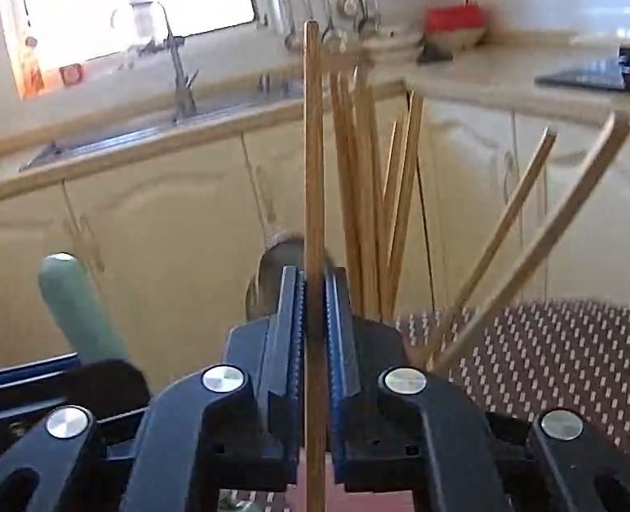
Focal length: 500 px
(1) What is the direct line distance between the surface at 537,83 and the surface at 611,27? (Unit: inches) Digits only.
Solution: 22.0
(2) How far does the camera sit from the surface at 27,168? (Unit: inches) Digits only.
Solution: 41.9
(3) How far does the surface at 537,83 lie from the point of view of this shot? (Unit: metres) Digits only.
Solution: 0.848
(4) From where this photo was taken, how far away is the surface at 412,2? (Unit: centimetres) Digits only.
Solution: 167.4
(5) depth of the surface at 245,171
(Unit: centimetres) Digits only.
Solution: 114.8
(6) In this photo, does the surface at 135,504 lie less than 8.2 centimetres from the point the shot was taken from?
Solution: Yes
